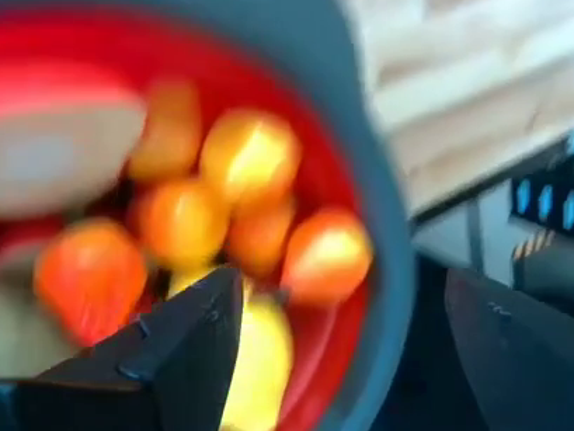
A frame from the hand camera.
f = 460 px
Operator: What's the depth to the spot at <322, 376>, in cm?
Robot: Around 18.8 cm.
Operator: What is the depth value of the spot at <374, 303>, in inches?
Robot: The spot at <374, 303> sits about 6.8 in away.
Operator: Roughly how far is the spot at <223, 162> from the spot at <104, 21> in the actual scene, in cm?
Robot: It comes to 5.1 cm.
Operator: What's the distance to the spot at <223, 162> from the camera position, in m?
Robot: It's about 0.142 m away.
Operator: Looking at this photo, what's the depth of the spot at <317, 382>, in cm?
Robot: It's roughly 18.9 cm from the lens.
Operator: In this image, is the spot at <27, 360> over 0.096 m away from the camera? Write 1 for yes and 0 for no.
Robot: 1
